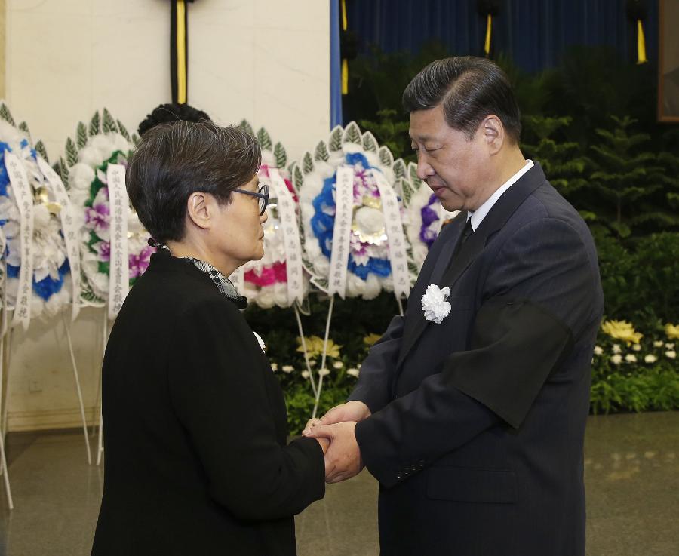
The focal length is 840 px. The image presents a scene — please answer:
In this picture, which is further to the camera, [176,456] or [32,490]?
[32,490]

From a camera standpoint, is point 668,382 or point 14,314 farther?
point 668,382

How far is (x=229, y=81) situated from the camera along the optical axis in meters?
5.55

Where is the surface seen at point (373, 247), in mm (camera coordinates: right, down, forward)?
(181, -163, 4426)

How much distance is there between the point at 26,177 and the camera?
3.78 metres

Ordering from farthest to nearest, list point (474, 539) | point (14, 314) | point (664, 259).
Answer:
1. point (664, 259)
2. point (14, 314)
3. point (474, 539)

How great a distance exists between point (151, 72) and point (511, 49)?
5.25 m

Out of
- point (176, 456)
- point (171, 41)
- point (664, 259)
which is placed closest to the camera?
point (176, 456)

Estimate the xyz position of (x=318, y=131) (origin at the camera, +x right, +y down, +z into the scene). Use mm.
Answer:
(-140, -988, 5676)

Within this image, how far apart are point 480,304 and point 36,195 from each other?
9.36ft

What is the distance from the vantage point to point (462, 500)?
1761 millimetres

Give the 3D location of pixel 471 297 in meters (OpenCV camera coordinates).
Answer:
(0.29, 0.04, 1.83)

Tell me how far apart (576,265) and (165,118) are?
3.01 m

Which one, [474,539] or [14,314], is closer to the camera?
[474,539]

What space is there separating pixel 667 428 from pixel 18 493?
3851 mm

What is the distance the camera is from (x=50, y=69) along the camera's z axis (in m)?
5.29

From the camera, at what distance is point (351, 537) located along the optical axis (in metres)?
3.50

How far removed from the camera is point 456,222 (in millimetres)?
2199

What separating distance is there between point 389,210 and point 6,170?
187 cm

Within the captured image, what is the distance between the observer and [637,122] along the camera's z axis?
9617mm

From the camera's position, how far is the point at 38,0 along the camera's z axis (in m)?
5.28

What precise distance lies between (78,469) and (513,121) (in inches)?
136

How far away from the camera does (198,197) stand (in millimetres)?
1536
